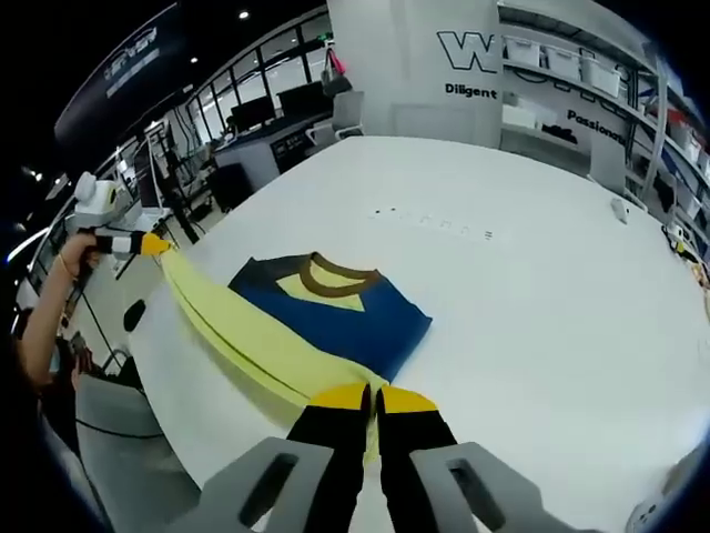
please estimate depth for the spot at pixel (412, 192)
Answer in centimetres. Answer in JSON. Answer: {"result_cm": 52}
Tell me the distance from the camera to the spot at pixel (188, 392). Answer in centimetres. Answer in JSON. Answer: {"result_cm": 25}
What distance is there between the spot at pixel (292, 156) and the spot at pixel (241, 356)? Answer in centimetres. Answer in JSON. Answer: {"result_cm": 229}
